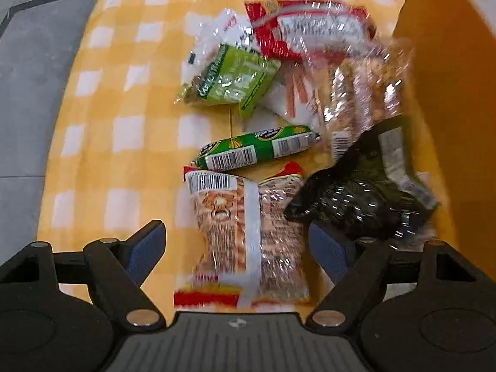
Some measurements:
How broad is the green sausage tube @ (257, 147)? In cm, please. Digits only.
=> 2.2
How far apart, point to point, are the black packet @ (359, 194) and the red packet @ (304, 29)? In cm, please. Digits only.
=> 13.0
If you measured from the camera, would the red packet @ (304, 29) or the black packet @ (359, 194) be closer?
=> black packet
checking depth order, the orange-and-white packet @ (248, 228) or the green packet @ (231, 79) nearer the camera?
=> orange-and-white packet
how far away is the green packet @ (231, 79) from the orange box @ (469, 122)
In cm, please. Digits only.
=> 17.5
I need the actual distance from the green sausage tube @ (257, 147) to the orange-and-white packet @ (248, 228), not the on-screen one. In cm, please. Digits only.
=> 5.8
